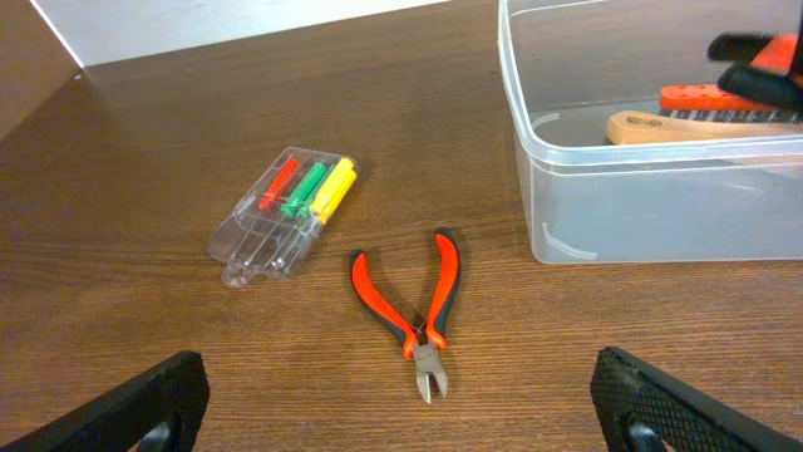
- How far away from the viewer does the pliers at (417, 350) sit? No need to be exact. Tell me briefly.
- Depth: 220 millimetres.
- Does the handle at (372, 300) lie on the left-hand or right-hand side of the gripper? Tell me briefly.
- From what I can see, left.
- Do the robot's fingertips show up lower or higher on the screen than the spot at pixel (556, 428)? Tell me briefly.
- The robot's fingertips are higher in the photo.
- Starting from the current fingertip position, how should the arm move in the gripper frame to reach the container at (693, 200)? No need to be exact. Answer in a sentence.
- It's 137 millimetres right, 0 millimetres up and 106 millimetres forward.
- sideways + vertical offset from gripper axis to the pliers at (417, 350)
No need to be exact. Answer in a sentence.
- Aligning the claw with the pliers at (417, 350) in gripper coordinates takes 9 millimetres right and 85 millimetres down.
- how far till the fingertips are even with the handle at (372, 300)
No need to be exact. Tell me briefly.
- Looks like 129 millimetres.
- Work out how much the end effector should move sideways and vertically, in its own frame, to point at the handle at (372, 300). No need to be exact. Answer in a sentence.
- In the end effector's frame, pointing the fingers straight at the handle at (372, 300) calls for a shift of 18 millimetres left and 74 millimetres down.
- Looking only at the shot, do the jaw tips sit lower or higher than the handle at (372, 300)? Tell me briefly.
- In the shot, the jaw tips appear lower than the handle at (372, 300).
